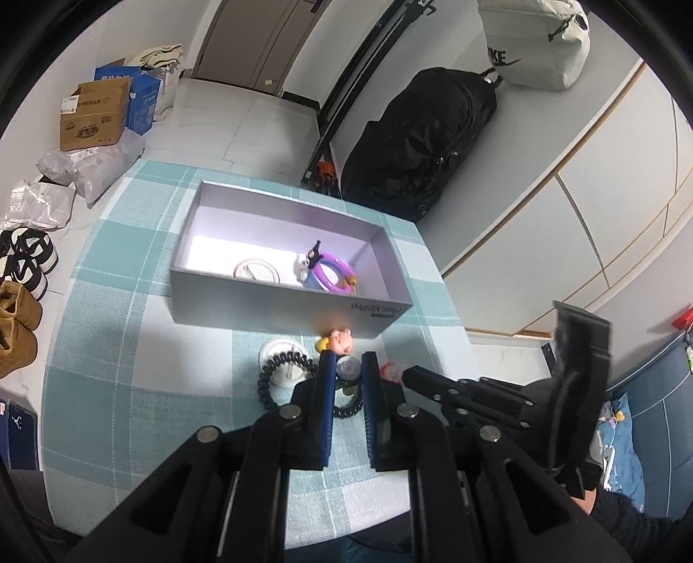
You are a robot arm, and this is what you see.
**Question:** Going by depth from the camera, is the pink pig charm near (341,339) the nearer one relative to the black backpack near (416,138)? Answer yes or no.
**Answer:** Yes.

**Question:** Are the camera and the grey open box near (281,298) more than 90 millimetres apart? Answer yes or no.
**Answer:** Yes.

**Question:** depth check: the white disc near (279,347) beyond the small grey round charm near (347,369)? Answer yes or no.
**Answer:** Yes.

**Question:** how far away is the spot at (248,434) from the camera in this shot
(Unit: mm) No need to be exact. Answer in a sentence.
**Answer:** Measured from the camera, the spot at (248,434) is 69 millimetres away.

